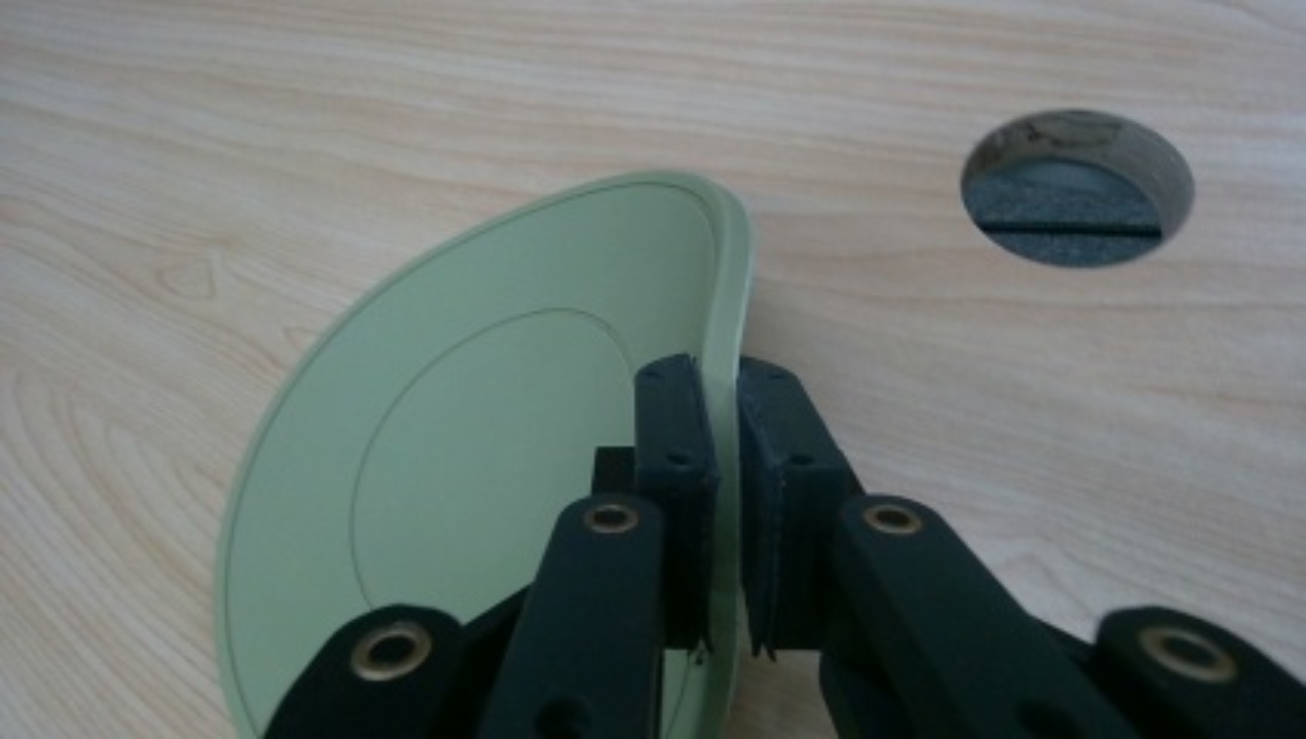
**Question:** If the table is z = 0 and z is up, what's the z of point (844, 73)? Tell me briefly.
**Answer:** Relative to the table, the height of point (844, 73) is 0.0cm.

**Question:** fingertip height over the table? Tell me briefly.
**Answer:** The tool tip's height over the table is 4.3cm.

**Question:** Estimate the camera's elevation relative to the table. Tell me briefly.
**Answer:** The camera is 14.5cm above the table.

